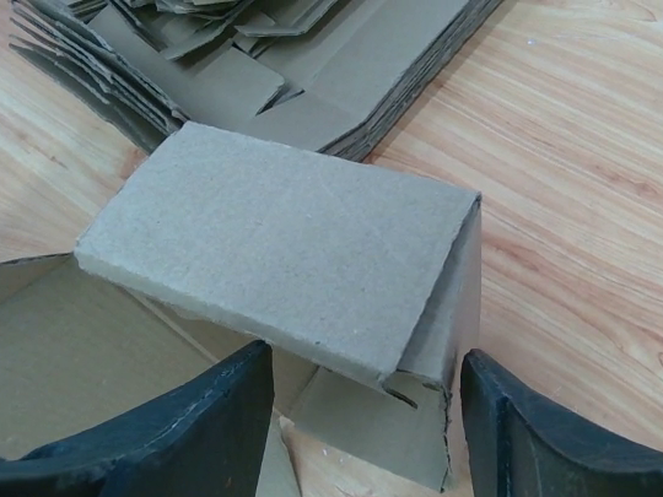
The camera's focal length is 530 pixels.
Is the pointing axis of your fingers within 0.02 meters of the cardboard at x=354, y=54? nope
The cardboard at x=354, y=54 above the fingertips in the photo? yep
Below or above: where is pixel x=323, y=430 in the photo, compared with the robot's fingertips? below
